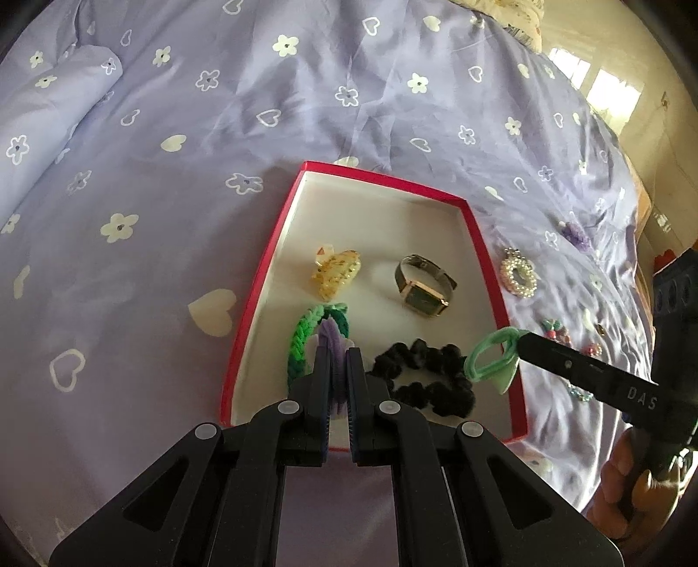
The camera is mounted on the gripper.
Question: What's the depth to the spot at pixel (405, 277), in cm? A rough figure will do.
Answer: 25 cm.

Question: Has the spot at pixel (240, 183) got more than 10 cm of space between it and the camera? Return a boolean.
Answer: True

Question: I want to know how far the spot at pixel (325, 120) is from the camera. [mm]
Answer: 355 mm.

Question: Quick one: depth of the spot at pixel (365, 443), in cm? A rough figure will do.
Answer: 7 cm.

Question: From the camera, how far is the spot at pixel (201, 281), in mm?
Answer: 194 mm.

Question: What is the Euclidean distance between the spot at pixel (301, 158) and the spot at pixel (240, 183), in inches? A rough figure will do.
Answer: 4 in.

